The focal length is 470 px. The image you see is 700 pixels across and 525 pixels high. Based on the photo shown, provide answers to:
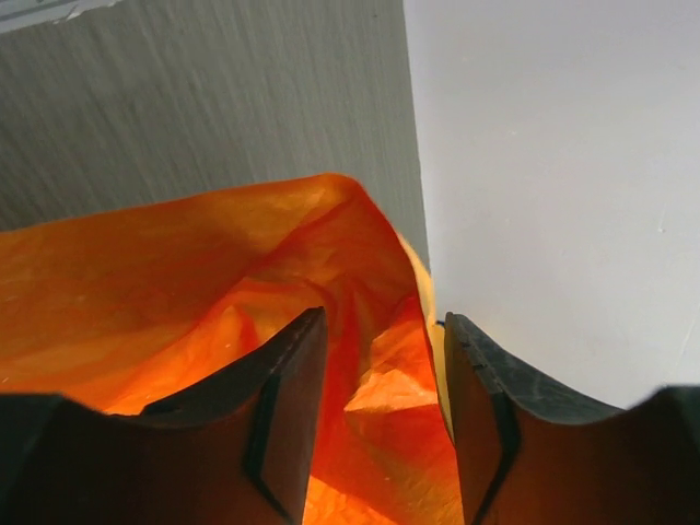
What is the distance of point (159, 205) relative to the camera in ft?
0.486

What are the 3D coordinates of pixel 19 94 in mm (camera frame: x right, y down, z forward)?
(-81, -41, 123)

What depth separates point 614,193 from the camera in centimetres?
34.9

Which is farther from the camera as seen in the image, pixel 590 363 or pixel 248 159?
pixel 590 363

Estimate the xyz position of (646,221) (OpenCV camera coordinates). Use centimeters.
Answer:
(23.4, -3.2, 35.1)

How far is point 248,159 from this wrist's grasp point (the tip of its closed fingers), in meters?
0.095

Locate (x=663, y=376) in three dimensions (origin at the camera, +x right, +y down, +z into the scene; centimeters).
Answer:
(30.8, 11.2, 43.4)

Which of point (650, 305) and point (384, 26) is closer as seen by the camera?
point (384, 26)

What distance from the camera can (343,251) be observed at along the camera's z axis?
16.9cm

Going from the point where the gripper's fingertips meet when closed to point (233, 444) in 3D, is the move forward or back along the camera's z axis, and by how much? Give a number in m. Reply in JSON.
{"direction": "back", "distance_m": 0.083}

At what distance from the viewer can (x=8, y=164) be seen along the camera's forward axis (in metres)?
0.123

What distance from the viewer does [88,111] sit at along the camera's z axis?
5.45 inches

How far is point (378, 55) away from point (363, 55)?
2.2cm

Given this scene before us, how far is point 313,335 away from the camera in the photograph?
0.129m

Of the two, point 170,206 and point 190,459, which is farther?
point 170,206

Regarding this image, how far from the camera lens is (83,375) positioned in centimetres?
13.7

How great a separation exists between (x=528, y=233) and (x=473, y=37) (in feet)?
0.554

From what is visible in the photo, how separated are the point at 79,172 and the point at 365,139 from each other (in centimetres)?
18.3

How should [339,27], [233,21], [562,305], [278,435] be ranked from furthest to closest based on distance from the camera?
[562,305] → [339,27] → [233,21] → [278,435]

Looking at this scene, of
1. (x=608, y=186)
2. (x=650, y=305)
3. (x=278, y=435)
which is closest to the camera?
(x=278, y=435)

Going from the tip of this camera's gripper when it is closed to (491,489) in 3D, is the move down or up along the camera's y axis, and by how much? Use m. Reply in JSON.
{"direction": "down", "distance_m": 0.021}

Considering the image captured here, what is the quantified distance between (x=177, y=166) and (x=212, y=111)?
27mm

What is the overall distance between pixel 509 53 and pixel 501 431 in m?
0.318

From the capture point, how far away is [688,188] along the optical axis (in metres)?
0.323

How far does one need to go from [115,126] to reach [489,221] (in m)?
0.330

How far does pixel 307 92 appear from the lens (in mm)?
231

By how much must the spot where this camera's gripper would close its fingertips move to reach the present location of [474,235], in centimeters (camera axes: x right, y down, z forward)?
(10.5, -4.4, 28.0)
